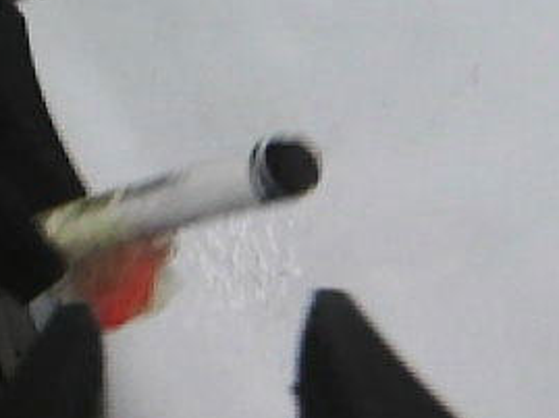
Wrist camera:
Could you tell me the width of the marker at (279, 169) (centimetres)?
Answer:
1.4 centimetres
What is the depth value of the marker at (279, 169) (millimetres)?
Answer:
239 millimetres
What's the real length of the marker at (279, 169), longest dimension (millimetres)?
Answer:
73 millimetres
